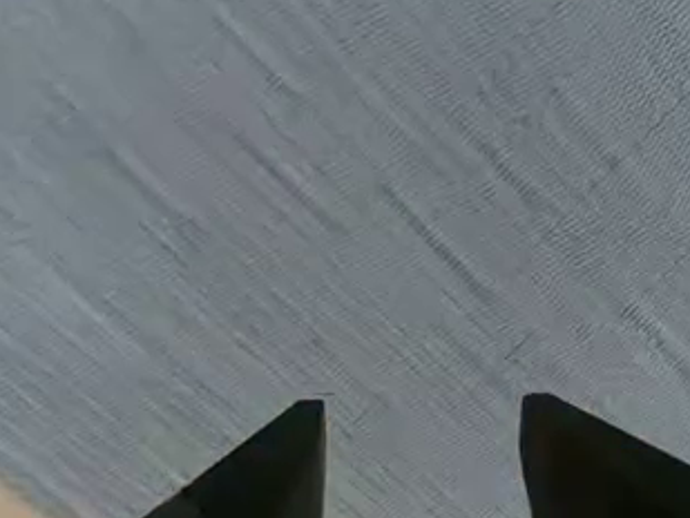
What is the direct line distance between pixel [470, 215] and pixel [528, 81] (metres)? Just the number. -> 0.028
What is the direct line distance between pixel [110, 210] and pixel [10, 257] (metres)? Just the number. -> 0.023
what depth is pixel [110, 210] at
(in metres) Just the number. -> 0.146
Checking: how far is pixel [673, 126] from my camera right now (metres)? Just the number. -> 0.147
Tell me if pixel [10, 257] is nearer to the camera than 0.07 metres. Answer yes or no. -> no
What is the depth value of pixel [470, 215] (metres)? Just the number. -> 0.149
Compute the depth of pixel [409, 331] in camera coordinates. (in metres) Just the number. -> 0.154
